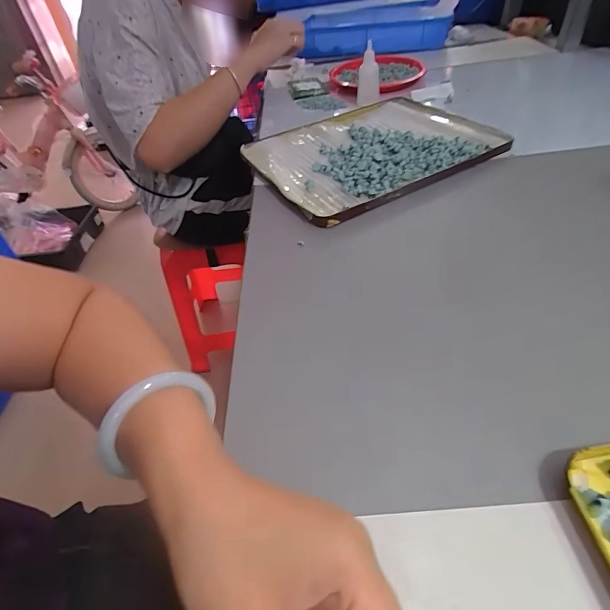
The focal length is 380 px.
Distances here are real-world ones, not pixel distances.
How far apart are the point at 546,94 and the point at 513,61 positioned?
103mm

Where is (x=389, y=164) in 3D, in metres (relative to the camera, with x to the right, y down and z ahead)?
(0.103, -0.172, 0.468)

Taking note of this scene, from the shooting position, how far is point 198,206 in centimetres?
85.6

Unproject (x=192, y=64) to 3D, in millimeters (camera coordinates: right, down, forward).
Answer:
(-245, -525, 835)

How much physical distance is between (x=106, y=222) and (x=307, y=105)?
1.892 meters

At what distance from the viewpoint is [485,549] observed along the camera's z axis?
0.635ft

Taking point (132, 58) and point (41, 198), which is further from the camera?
point (41, 198)

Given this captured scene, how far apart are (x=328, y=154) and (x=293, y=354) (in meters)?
0.281

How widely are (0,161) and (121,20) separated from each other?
1.998m

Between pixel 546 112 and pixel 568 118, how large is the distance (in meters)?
0.047

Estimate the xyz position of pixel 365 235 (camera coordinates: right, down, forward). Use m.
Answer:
(0.067, -0.077, 0.426)

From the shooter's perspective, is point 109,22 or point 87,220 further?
point 87,220

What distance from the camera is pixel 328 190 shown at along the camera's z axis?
1.514 feet

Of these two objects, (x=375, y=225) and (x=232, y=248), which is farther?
(x=232, y=248)

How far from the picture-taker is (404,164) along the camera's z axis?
1.551ft

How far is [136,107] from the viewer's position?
0.609 m

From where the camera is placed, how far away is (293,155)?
21.42 inches

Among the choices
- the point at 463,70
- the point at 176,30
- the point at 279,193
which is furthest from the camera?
the point at 463,70

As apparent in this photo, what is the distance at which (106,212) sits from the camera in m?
2.094

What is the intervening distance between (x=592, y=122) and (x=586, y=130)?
1.8 centimetres

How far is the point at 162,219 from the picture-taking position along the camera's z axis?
90.4 cm

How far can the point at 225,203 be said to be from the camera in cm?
86.0

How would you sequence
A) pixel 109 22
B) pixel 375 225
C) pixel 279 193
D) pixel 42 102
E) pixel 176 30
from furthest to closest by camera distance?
pixel 42 102 → pixel 176 30 → pixel 109 22 → pixel 279 193 → pixel 375 225
